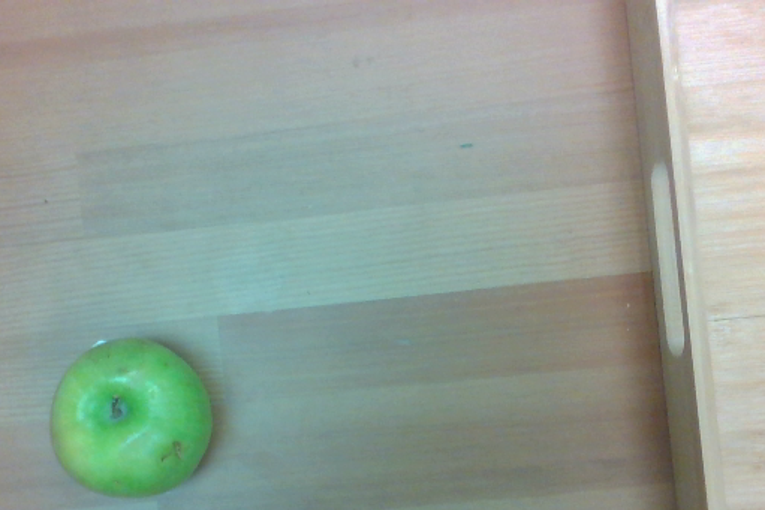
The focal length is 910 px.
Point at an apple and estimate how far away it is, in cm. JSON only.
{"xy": [130, 418], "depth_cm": 37.5}
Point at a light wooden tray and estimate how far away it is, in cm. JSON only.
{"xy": [696, 51], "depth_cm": 42.4}
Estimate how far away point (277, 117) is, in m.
0.43
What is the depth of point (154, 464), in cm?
37.5
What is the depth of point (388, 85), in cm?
43.2
